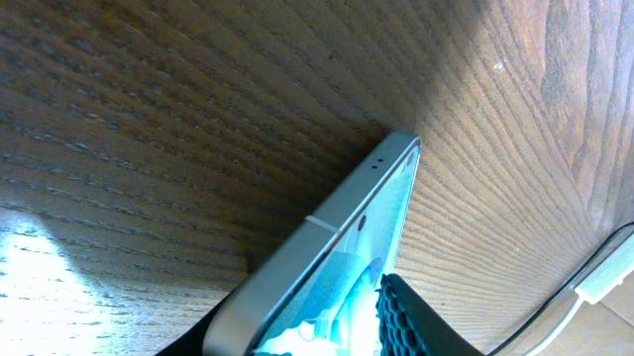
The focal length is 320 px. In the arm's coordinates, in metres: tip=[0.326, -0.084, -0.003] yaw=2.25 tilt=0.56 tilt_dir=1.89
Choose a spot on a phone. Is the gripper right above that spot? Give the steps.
Phone: at (300, 311)
Where the gripper would land: (316, 292)
Gap right in the image: about -0.013 m
Gap up in the image: about 0.026 m, ignoring height (the point only appears below the landing spot because of the viewpoint)
Image right, in the arm's axes = (cos(yaw), sin(yaw)) = (cos(2.25), sin(2.25)) = (-0.628, 0.778)
Image up, in the arm's axes = (-sin(yaw), cos(yaw)) = (-0.778, -0.628)
Move = gap right * image right + gap up * image up = -0.013 * (-0.628, 0.778) + 0.026 * (-0.778, -0.628) = (-0.012, -0.026) m
New position = tip + move = (0.326, -0.084) + (-0.012, -0.026) = (0.314, -0.110) m
Distance to move = sqrt((-0.012)^2 + (-0.026)^2) = 0.029 m
Lined up (within 0.02 m)? 0.029 >= 0.02, so no
